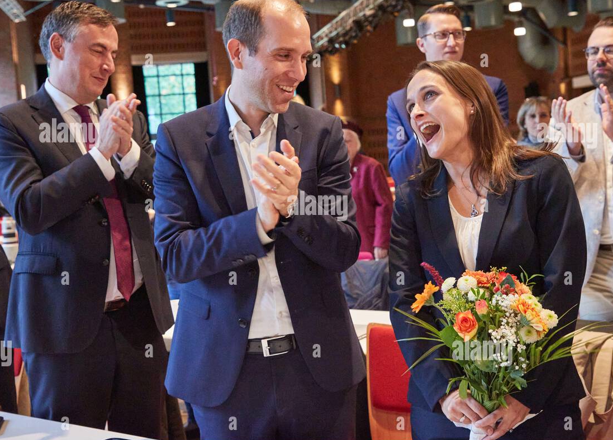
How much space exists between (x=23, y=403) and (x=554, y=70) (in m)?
15.4

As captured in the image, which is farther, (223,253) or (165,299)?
(165,299)

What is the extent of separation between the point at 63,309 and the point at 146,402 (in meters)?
0.43

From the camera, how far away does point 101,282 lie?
2.37 metres

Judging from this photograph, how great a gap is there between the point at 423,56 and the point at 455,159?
15.4 metres

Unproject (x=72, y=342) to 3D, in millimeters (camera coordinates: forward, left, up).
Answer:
(2304, 726, -380)

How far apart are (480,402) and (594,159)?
178 centimetres

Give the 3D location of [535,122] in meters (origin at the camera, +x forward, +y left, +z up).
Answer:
(5.77, -1.79, 0.76)

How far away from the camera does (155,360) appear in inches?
98.4

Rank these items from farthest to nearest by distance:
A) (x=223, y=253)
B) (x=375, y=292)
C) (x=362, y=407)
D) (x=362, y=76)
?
(x=362, y=76), (x=375, y=292), (x=362, y=407), (x=223, y=253)

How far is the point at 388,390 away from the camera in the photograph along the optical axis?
2.66 meters

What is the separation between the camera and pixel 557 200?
1.94m

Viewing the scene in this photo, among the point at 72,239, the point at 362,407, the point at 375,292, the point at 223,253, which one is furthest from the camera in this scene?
the point at 375,292

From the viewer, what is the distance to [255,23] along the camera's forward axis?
1867 mm

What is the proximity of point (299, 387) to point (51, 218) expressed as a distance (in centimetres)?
95

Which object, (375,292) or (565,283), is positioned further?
(375,292)

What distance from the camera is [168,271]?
74.0 inches

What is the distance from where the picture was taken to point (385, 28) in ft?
57.0

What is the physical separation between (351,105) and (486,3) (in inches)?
195

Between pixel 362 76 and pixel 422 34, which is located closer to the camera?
pixel 422 34

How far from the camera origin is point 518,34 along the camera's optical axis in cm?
1336

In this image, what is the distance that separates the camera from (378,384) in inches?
105

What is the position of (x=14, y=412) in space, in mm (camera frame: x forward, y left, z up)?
(3144, 1237, -817)
